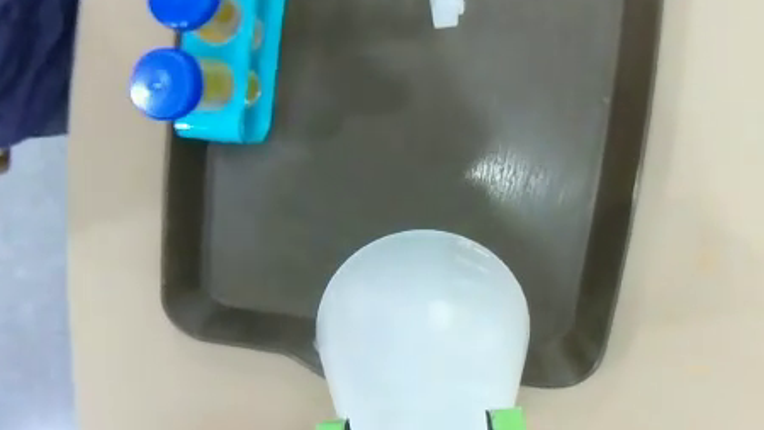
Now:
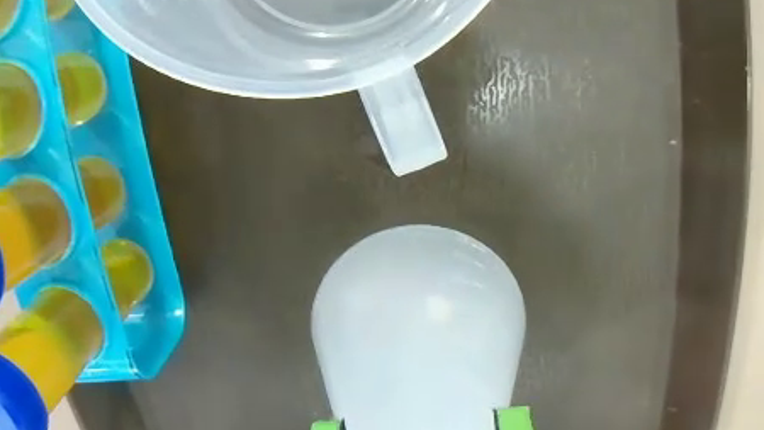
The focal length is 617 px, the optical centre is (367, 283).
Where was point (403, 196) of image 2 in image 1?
[430, 88]
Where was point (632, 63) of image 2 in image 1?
[588, 43]
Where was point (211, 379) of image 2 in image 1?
[267, 188]
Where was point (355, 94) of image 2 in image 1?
[418, 20]
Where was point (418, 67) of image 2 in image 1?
[458, 15]
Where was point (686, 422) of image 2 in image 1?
[596, 308]
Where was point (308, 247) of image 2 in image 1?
[363, 107]
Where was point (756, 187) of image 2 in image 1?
[665, 148]
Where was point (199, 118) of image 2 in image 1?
[321, 10]
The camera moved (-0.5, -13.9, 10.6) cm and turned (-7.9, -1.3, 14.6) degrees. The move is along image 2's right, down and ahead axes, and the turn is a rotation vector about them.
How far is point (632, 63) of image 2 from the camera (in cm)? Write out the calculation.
In image 1: (588, 43)
Lens distortion: too large to triangulate
Estimated depth ≈ 20.8 cm
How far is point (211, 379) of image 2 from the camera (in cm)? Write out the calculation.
In image 1: (267, 188)
Lens distortion: small
Without the rotation = (267, 188) rotated by (7.9, 1.3, -14.6) degrees = (246, 128)
Disparity in y = 128 - 379 = -251 px
Pixels from centre = 128 - 283 = -155 px
Depth = (focal length × move down - pixels from centre × move ahead) / disparity = (617 × (-13.9) - (-155) × 10.6) / (-251) = (-8576.3 - (-1643)) / (-251) = -6933.3 / (-251) = 27.6 cm
